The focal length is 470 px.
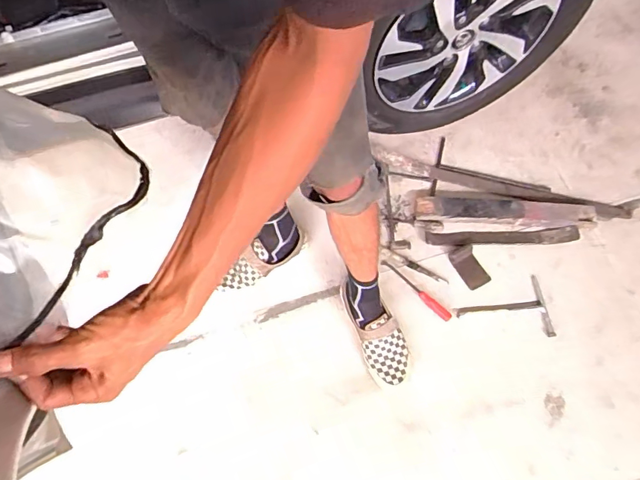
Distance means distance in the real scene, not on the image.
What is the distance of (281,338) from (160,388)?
0.956 ft

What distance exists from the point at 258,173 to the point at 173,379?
85.3cm

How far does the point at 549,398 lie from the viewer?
1027 millimetres

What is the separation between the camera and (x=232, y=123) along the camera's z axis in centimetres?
35.5

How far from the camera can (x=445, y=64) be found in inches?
43.34

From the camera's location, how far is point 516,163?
4.067 feet

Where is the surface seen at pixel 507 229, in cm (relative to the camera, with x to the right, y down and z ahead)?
(46.6, -2.7, 117.3)

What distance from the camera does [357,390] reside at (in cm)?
104.1

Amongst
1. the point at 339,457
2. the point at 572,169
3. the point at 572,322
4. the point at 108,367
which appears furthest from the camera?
the point at 572,169

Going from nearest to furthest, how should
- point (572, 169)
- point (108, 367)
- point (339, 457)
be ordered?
point (108, 367) < point (339, 457) < point (572, 169)

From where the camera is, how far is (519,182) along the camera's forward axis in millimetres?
1223

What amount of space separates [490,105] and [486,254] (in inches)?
16.80

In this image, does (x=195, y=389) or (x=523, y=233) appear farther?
(x=523, y=233)

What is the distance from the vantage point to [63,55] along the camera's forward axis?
0.853m

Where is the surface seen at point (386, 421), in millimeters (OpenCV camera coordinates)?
(142, 391, 1015)

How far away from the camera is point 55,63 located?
85.0 cm

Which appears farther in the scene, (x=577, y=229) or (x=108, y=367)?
(x=577, y=229)

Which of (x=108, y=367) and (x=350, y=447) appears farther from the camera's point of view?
(x=350, y=447)

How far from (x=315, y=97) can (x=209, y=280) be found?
0.535 ft

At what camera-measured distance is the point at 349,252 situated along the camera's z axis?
35.38 inches

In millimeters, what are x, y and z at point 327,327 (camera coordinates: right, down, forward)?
(18, 205, 1103)

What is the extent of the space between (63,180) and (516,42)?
1064mm

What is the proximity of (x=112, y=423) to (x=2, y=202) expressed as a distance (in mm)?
842
